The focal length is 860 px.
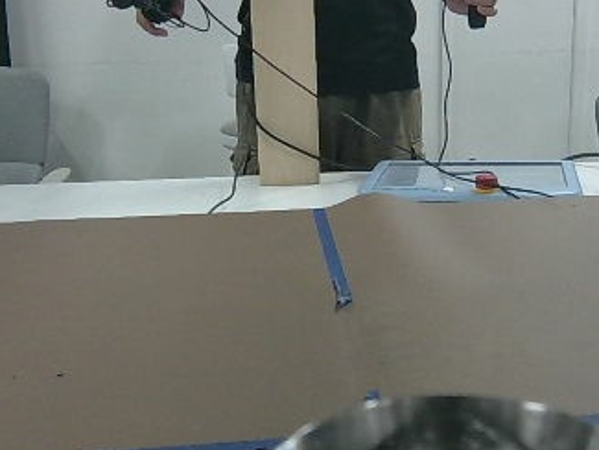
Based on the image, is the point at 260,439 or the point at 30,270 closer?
the point at 260,439

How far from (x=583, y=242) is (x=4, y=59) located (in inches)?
84.11

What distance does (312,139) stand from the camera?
1.330m

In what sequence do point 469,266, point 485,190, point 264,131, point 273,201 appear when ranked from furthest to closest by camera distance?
point 264,131 → point 273,201 → point 485,190 → point 469,266

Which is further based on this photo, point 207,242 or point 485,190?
point 485,190

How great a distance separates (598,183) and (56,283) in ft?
3.023

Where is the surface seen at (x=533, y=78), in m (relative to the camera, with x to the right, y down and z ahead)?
(0.739, -0.464, 2.660)

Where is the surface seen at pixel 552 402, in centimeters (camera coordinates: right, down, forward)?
(11.0, 7.8, 36.7)

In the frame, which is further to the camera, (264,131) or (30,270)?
(264,131)

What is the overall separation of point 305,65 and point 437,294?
2.781 ft

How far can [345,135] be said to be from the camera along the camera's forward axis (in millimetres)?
1713

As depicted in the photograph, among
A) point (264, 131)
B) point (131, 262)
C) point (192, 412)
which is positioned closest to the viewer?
point (192, 412)

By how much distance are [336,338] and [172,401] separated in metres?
0.099

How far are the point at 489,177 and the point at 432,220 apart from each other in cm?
44.0

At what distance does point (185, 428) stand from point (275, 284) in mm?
188

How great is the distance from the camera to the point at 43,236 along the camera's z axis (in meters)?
0.676

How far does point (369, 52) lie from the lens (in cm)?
166.6

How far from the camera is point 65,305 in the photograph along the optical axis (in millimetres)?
521

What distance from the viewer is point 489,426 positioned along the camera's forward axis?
8.36 inches

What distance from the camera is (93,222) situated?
0.716m

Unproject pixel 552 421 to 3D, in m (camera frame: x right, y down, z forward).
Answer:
(0.063, 0.049, 0.211)

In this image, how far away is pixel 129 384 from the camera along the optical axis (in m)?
0.409

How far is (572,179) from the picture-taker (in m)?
1.159
